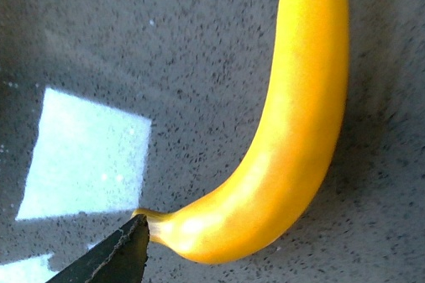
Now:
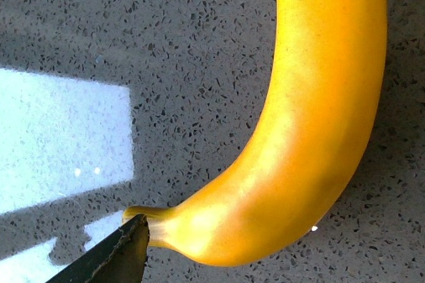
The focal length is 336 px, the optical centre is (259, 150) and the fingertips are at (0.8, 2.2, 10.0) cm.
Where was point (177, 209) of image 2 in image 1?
[175, 213]
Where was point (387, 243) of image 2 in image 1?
[333, 269]
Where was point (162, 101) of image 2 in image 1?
[180, 132]
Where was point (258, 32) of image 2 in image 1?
[259, 93]
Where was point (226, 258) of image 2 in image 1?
[209, 255]
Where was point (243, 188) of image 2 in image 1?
[229, 197]
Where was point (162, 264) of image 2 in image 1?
[154, 261]
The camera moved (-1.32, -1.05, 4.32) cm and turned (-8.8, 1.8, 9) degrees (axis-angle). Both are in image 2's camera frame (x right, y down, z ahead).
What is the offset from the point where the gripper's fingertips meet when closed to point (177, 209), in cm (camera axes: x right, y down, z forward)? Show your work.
Same point in image 1: (175, 213)
Lens distortion: small
Corrected for the turn = (175, 213) rotated by (8.8, -1.8, -9) degrees = (172, 174)
Shift in y = 174 - 209 = -35 px
Pixels from centre = 174 - 150 = 24 px
Depth = (focal length * move down - pixels from centre * move ahead) / shift = (336 * (-1.05) - 24 * 4.32) / (-35) = (-352.8 - 103.68) / (-35) = -456.48 / (-35) = 13.0 cm
Right of the camera = (x - centre x) * depth / focal length = (177 - 259) * 13.0 / 336 = -3.2 cm
Down from the camera = (y - centre y) * depth / focal length = (209 - 150) * 13.0 / 336 = 2.3 cm
From the fingertips = (right, down, depth) - fingertips = (-3.2, 2.3, 13.0) - (0.8, 2.2, 10.0) = (-4.0, 0.1, 3.0) cm
Between the fingers? no
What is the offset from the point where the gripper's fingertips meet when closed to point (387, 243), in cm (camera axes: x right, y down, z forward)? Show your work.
Same point in image 1: (333, 269)
Lens distortion: small
Corrected for the turn = (333, 269) rotated by (8.8, -1.8, -9) degrees = (332, 202)
Shift in x = 332 - 387 = -55 px
Pixels from centre = 332 - 259 = 73 px
Depth = (focal length * move right - pixels from centre * move ahead) / shift = (336 * (-1.32) - 73 * 4.32) / (-55) = (-443.52 - 315.36) / (-55) = -758.88 / (-55) = 13.8 cm
Right of the camera = (x - centre x) * depth / focal length = (387 - 259) * 13.8 / 336 = 5.3 cm
Down from the camera = (y - centre y) * depth / focal length = (243 - 150) * 13.8 / 336 = 3.8 cm
From the fingertips = (right, down, depth) - fingertips = (5.3, 3.8, 13.8) - (0.8, 2.2, 10.0) = (4.5, 1.6, 3.8) cm
Between the fingers? no
